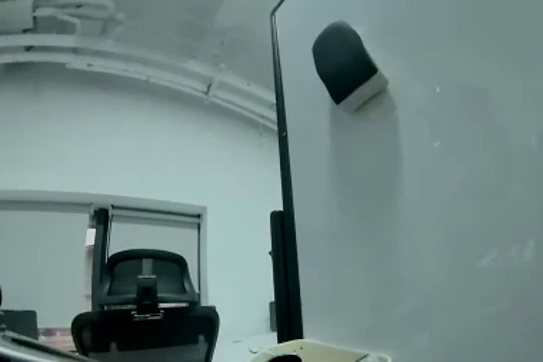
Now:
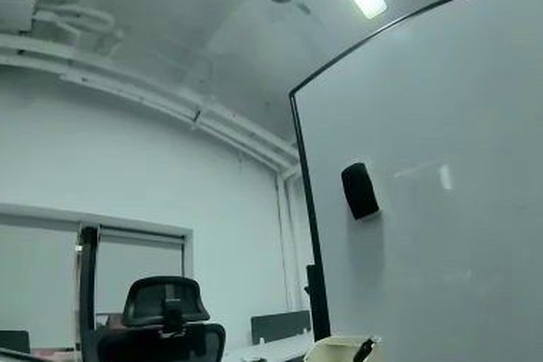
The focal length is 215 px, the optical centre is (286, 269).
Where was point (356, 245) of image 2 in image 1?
[345, 157]
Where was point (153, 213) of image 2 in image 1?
[164, 191]
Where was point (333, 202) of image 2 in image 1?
[310, 102]
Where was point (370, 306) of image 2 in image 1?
[374, 282]
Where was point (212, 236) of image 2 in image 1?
[227, 213]
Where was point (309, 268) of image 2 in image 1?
[274, 216]
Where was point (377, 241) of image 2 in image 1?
[385, 136]
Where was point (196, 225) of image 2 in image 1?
[210, 201]
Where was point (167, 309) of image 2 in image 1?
[141, 287]
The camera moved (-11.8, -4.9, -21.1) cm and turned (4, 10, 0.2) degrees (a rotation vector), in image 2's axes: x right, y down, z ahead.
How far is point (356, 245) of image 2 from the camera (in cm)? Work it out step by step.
Same point in image 1: (345, 157)
Lens distortion: too large to triangulate
Depth: about 42.1 cm
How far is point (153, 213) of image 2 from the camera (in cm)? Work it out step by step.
Same point in image 1: (164, 191)
Lens distortion: too large to triangulate
Depth: about 154.2 cm
